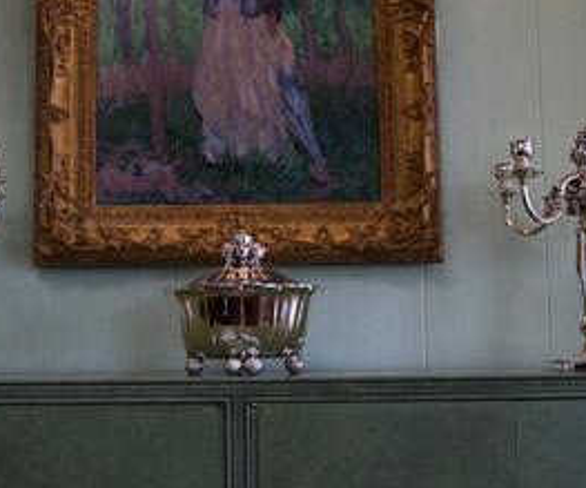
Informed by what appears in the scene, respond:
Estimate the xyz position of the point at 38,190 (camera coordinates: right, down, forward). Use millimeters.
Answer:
(-613, -129, 2490)

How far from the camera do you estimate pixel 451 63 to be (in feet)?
8.64

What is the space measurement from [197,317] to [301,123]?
63cm

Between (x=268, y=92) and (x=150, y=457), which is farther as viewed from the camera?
(x=268, y=92)

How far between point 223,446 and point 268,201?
0.78 m

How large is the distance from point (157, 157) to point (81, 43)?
0.34m

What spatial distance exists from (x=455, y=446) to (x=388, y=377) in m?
0.17

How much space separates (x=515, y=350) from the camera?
2536 mm

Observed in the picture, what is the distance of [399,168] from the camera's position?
2.55 m

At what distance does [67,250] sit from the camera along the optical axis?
8.12ft

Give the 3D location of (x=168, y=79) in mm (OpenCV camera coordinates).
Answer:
(-309, -407, 2568)

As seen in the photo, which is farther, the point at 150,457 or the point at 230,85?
the point at 230,85

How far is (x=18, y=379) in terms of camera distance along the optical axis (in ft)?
6.37

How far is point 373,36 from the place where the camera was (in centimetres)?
260

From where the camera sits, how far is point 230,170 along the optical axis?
254 centimetres

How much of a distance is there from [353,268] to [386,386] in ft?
2.12

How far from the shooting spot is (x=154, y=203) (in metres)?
2.52

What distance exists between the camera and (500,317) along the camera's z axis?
8.36 ft

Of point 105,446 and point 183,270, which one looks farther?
point 183,270

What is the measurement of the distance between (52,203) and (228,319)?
612mm

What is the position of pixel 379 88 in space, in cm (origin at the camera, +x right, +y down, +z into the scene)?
(21, -38, 258)
